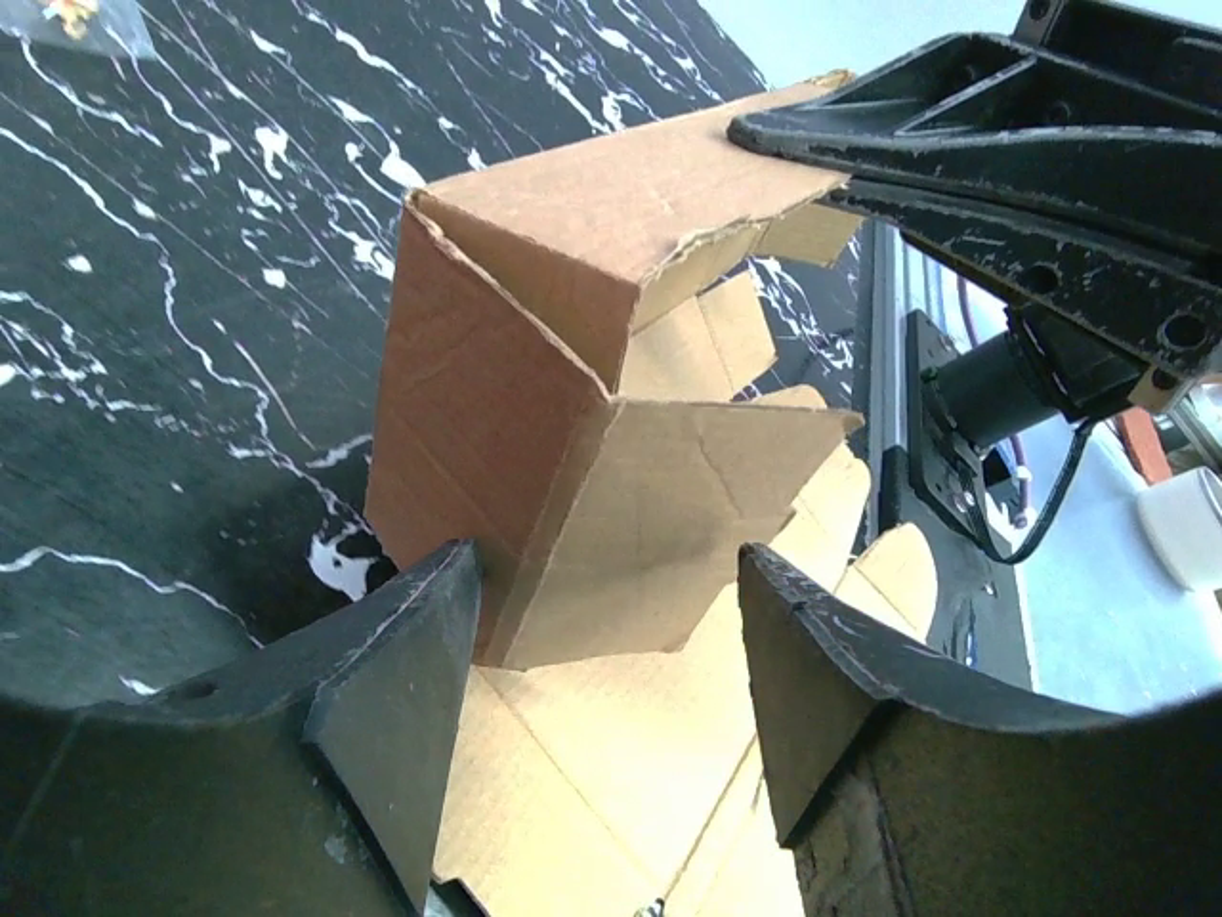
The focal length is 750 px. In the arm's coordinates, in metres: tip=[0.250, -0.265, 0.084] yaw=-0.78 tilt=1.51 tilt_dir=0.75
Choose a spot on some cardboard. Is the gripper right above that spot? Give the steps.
Cardboard: pixel (608, 793)
Spot straight below the gripper: (604, 561)
Gap right in the image ≈ 0.055 m
Gap up in the image ≈ -0.024 m
Image right, in the arm's axes = (cos(yaw), sin(yaw)) = (cos(-0.78), sin(-0.78)) = (0.711, -0.703)
Image up, in the arm's axes = (-sin(yaw), cos(yaw)) = (0.703, 0.711)
Move = gap right × image right + gap up × image up = 0.055 × (0.711, -0.703) + (-0.024) × (0.703, 0.711) = (0.022, -0.056) m
New position = tip + move = (0.250, -0.265) + (0.022, -0.056) = (0.272, -0.321) m
Length of the move = √(0.022² + (-0.056)²) = 0.060 m
Lined up (within 0.02 m)? 0.060 ≥ 0.02, so no
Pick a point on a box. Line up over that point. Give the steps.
Box: pixel (562, 428)
Spot straight below the gripper: (604, 561)
Gap right in the image ≈ -0.028 m
Gap up in the image ≈ 0.004 m
Image right, in the arm's axes = (cos(yaw), sin(yaw)) = (cos(-0.78), sin(-0.78)) = (0.711, -0.703)
Image up, in the arm's axes = (-sin(yaw), cos(yaw)) = (0.703, 0.711)
Move = gap right × image right + gap up × image up = -0.028 × (0.711, -0.703) + 0.004 × (0.703, 0.711) = (-0.017, 0.023) m
New position = tip + move = (0.250, -0.265) + (-0.017, 0.023) = (0.233, -0.242) m
Length of the move = √((-0.017)² + 0.023²) = 0.029 m
Lined up already (within 0.02 m)? 0.029 ≥ 0.02, so no
